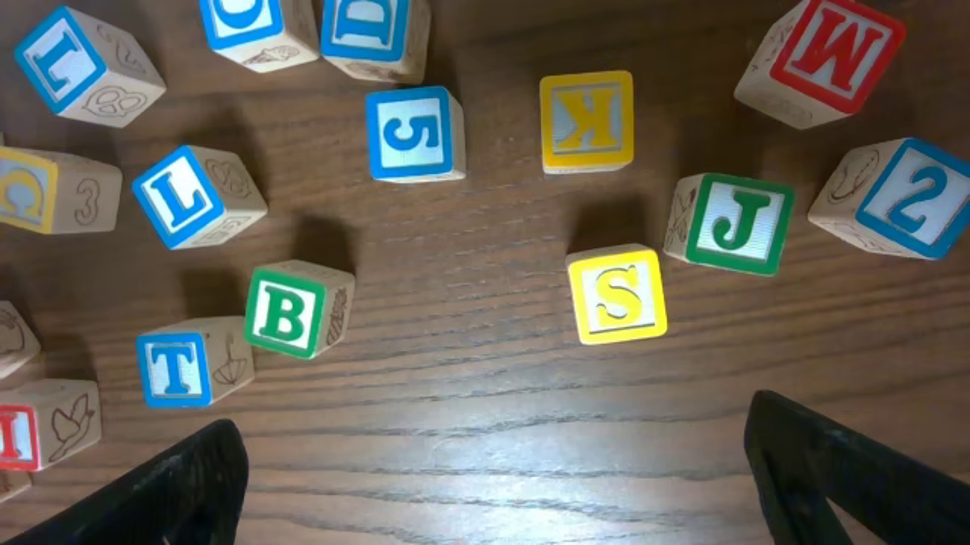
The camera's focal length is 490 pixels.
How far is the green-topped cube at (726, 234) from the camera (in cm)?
15.6
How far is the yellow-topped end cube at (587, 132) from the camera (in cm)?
15.7
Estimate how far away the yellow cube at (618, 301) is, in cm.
16.7
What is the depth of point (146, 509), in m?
0.07
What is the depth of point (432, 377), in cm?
21.2
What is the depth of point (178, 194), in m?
0.18
